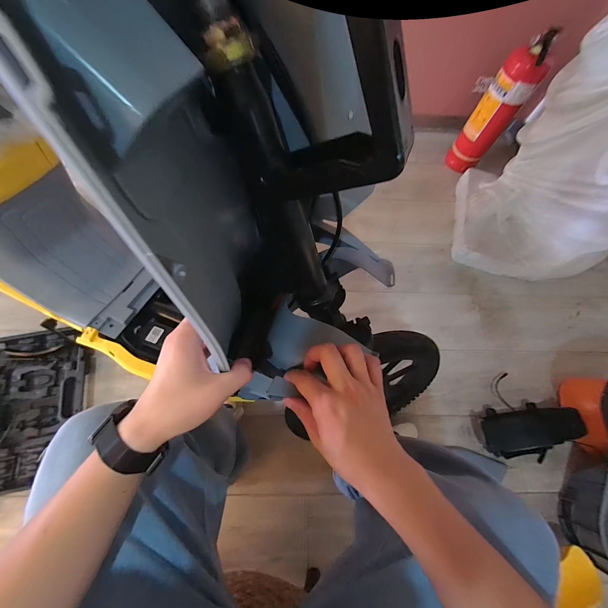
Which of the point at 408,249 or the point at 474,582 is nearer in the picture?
the point at 474,582

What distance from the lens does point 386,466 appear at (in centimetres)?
24.6

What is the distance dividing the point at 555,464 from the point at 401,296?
2.179 ft

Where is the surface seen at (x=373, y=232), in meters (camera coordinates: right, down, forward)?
(0.260, -0.265, 1.031)

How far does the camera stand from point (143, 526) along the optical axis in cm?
29.4

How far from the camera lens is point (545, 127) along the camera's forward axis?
0.760m

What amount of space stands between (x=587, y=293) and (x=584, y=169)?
47.8cm

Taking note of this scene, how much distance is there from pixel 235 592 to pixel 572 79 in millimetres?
1288

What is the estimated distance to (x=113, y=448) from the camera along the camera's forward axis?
9.26 inches

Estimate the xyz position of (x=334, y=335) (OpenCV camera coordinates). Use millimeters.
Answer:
(37, 38, 332)

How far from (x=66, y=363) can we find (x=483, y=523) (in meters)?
1.032

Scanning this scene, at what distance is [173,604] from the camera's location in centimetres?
30.7

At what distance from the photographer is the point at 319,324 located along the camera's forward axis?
1.127 feet

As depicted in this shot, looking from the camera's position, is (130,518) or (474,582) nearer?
(474,582)

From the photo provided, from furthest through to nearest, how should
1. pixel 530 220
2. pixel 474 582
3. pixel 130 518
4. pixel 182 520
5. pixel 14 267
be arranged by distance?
1. pixel 530 220
2. pixel 14 267
3. pixel 182 520
4. pixel 130 518
5. pixel 474 582

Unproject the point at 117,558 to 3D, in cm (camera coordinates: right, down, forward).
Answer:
(-18.6, 25.4, 27.5)

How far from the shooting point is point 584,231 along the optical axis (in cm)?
78.5

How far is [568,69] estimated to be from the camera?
0.661 m

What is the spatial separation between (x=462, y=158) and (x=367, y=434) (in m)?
1.207

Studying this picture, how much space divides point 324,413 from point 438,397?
0.741m

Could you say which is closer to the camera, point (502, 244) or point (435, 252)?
point (502, 244)

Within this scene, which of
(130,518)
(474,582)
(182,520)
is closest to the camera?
(474,582)

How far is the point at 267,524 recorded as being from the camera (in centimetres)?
71.0
